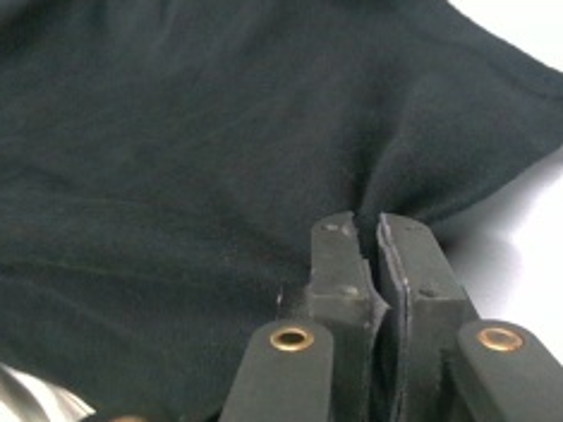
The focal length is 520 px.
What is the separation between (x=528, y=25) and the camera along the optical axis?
18.3cm

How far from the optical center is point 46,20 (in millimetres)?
244

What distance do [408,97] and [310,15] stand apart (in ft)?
0.190

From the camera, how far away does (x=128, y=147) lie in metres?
0.206

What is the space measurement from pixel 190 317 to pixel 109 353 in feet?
0.102

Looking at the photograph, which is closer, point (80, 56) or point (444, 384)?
point (444, 384)

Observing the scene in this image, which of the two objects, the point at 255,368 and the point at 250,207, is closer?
the point at 255,368

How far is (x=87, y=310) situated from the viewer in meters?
0.178

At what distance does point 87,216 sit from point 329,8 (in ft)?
0.393

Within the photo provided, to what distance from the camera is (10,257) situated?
0.188 m

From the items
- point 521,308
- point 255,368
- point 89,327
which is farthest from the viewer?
point 89,327

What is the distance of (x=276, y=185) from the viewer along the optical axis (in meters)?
0.180

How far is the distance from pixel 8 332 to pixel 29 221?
39 mm

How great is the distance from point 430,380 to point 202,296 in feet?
0.334

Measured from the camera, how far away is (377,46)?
191 mm

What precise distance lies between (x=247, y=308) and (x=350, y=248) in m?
0.074

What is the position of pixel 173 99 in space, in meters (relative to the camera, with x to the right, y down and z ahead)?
(-0.042, -0.044, 0.211)

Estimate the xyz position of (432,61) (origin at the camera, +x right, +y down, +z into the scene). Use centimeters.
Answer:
(5.3, -5.3, 18.1)

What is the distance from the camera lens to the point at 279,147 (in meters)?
0.186

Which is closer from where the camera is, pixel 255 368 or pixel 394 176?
pixel 255 368

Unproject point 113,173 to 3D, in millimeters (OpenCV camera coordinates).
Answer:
(-62, -14, 201)

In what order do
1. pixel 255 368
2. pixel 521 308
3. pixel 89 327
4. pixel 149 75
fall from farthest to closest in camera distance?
pixel 149 75 > pixel 89 327 > pixel 521 308 > pixel 255 368

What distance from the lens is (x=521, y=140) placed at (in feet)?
0.524
